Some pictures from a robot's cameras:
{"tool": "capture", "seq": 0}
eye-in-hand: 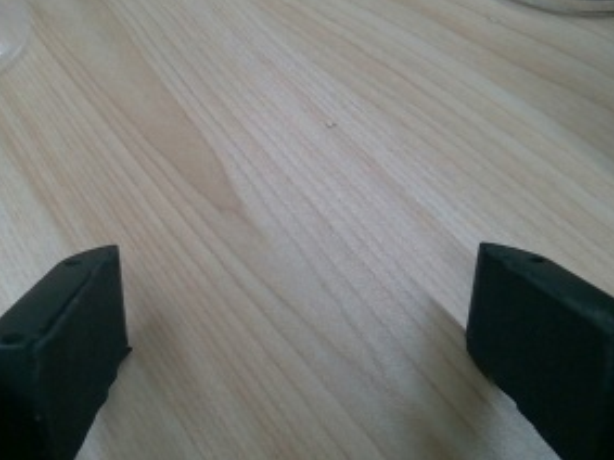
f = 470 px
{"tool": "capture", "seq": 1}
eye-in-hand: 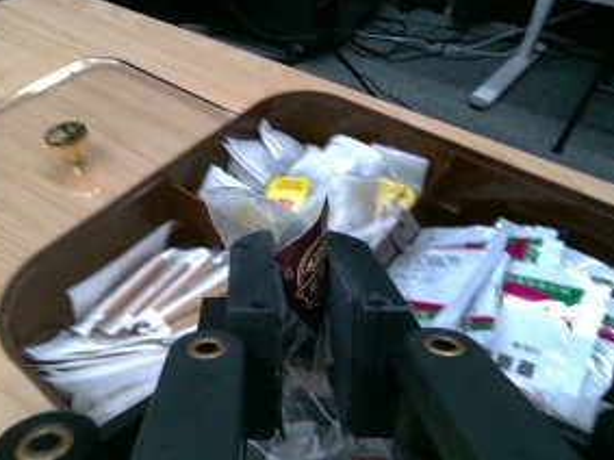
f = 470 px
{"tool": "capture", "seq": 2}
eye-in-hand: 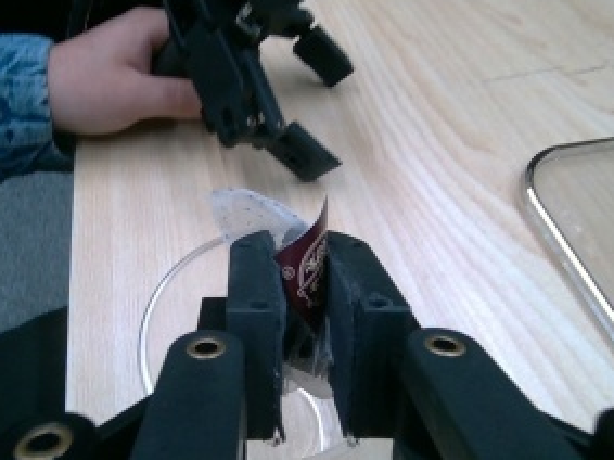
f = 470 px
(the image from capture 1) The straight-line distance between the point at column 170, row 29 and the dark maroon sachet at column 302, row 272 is 0.521 m.
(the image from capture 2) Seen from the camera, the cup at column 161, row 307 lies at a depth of 0.227 m.
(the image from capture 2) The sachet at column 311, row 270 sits 0.096 m from the camera.
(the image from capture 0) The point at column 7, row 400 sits 0.055 m from the camera.
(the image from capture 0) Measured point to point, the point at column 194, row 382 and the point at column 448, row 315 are 0.057 m apart.
